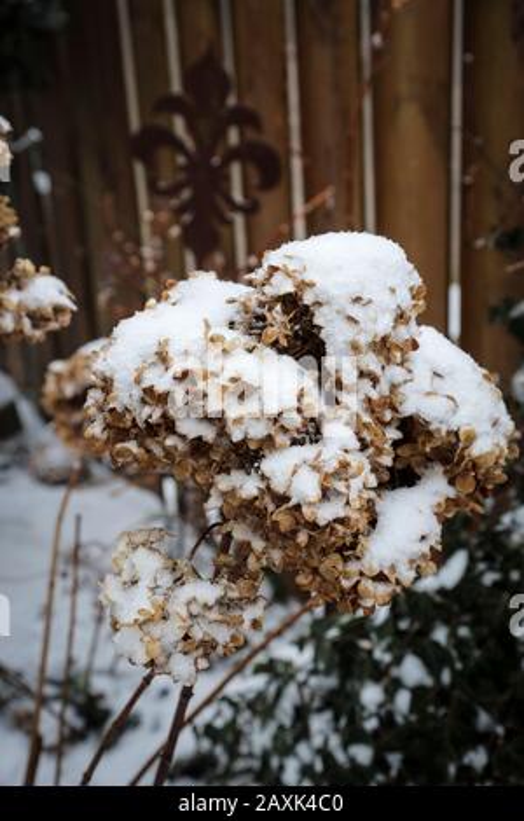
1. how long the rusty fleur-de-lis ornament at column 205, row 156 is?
I'd say 25 centimetres.
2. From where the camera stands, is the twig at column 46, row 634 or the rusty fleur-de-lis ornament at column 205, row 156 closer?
The closer one is the twig.
